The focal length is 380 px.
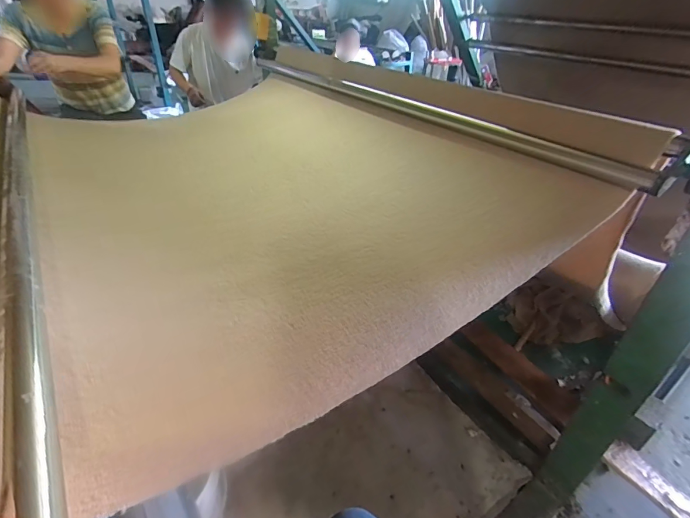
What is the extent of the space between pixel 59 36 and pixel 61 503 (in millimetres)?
2145

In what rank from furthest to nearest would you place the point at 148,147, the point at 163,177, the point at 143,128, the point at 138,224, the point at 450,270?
the point at 143,128 > the point at 148,147 > the point at 163,177 > the point at 138,224 > the point at 450,270

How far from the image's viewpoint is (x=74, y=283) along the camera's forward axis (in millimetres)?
633

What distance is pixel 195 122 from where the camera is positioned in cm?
152.3

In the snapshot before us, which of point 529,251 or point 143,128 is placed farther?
point 143,128

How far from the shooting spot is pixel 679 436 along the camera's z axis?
1.788 meters

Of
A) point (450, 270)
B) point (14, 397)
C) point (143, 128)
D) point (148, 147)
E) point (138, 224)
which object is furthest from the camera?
point (143, 128)

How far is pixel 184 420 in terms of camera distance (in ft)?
1.540

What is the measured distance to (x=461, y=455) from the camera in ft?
5.400

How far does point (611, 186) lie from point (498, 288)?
16.46 inches

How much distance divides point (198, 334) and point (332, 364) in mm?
214

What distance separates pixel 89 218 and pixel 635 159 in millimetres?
1273

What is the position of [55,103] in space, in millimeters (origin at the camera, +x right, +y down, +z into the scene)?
(-1427, -766, 1857)

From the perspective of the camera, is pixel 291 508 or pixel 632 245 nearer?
pixel 291 508

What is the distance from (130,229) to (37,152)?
1.565 ft

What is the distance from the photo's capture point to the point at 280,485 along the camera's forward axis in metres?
1.448

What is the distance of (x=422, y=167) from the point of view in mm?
1106

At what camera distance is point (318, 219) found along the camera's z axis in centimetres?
96.9

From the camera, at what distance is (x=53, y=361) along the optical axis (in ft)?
1.571

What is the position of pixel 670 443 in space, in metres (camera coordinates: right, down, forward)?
(1.518, 0.860, 1.758)

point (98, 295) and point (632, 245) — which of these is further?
point (632, 245)

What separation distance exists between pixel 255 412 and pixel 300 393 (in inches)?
2.72

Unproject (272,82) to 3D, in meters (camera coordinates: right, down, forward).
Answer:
(-0.363, -0.887, 1.893)
